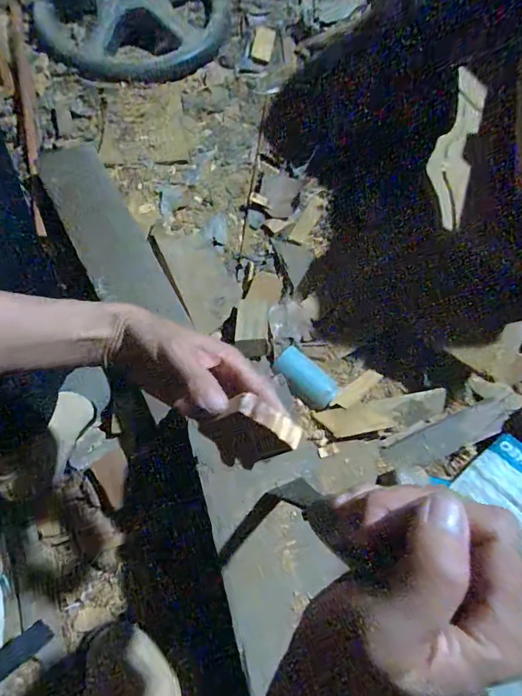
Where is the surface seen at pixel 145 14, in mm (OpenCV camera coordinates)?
(-220, -634, 787)

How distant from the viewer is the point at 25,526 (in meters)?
0.505

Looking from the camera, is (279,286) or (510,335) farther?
(279,286)

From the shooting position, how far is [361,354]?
646mm

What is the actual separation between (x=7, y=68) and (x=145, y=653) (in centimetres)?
90.9

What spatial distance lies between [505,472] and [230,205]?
0.591 metres

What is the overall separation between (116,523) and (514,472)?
1.713 feet

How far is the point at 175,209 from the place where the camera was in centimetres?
69.0

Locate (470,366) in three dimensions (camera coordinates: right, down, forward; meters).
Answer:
(0.299, 0.027, 0.590)

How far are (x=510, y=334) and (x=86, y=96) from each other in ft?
2.676

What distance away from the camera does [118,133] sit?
727mm

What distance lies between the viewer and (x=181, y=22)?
795 millimetres

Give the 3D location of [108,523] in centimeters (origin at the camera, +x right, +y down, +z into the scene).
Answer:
(-19.3, 22.2, 52.4)

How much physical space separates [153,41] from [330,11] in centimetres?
40.2

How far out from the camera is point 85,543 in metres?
0.512

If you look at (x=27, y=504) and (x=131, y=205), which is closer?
(x=27, y=504)

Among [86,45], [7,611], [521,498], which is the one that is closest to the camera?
[7,611]

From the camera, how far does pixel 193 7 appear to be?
2.761 ft

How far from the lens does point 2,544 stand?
1.617 ft

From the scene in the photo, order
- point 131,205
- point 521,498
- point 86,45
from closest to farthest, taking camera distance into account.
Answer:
point 521,498 → point 131,205 → point 86,45

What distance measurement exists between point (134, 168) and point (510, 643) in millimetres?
762

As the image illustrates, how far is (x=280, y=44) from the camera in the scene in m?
0.854

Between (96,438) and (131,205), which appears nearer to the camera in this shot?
(96,438)
